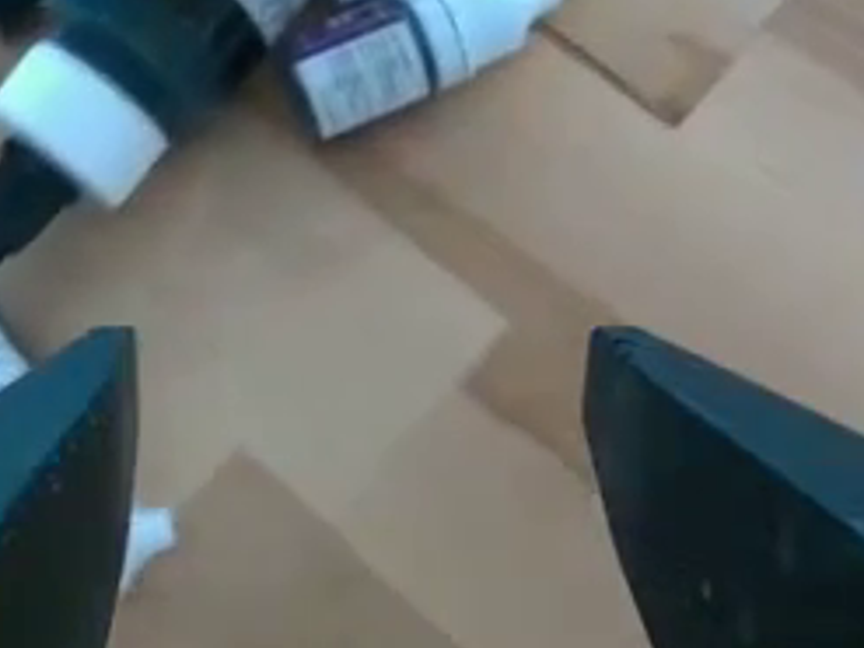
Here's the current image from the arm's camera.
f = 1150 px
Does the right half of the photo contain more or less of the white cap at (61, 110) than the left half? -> Less
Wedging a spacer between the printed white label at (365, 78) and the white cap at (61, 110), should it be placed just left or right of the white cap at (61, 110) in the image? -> Right
